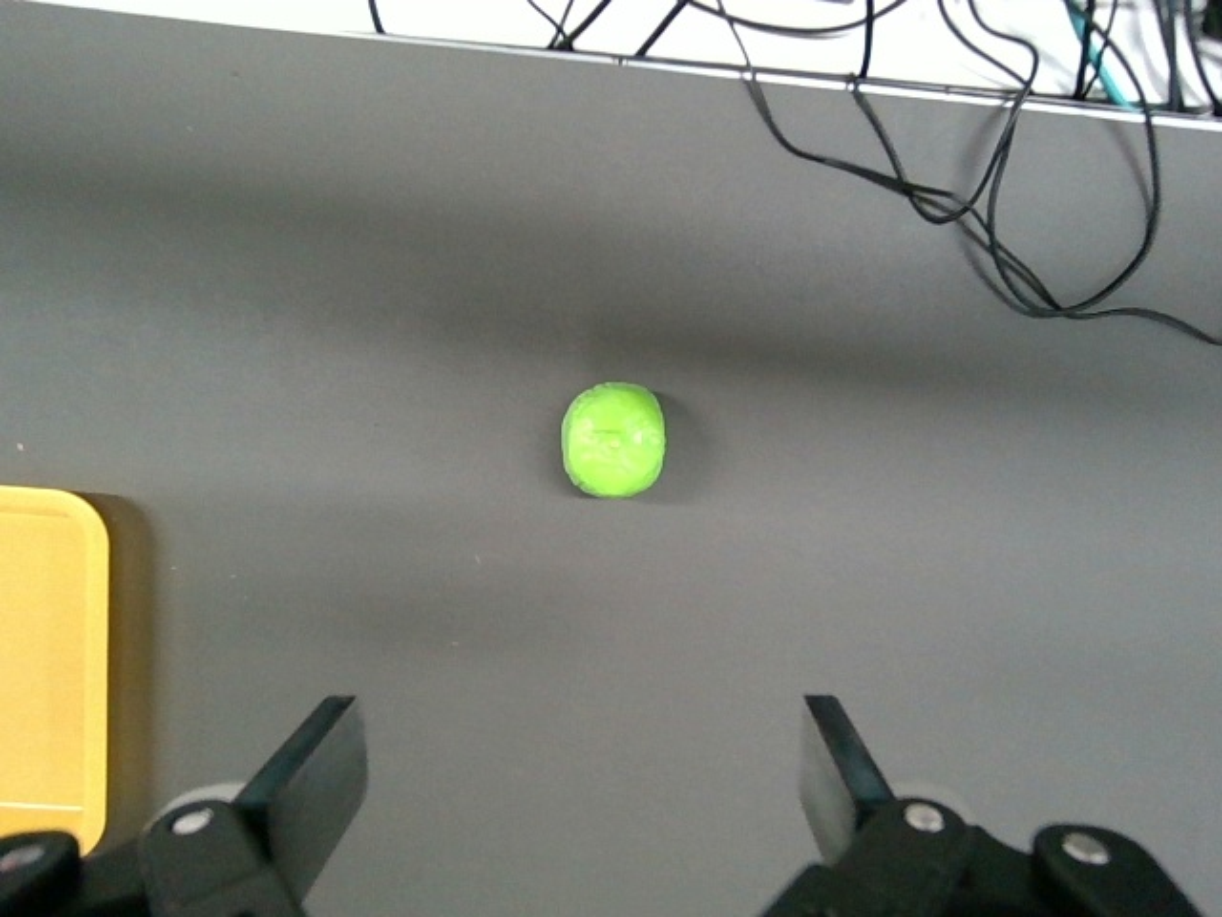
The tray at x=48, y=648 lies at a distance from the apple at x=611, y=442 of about 439 millimetres.
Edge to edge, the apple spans 64 millimetres.
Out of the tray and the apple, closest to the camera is the apple.
